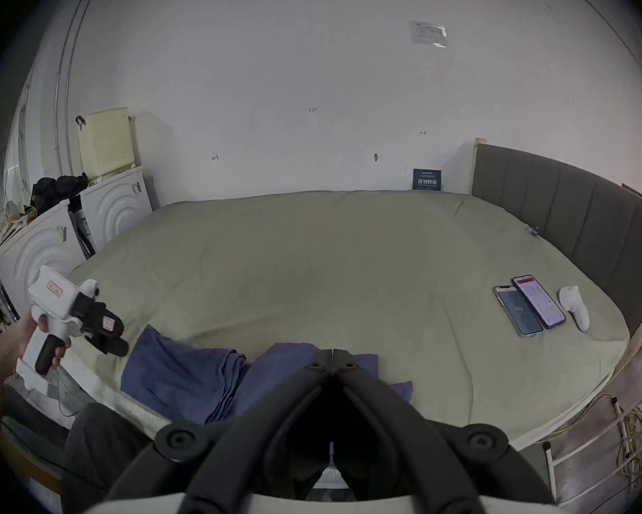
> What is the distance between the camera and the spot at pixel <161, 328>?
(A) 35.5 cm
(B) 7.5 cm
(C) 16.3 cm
(A)
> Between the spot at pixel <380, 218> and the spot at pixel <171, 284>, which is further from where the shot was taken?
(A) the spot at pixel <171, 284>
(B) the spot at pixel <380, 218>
(B)
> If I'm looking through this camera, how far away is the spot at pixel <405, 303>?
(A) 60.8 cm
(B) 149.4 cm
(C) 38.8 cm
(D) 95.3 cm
(C)
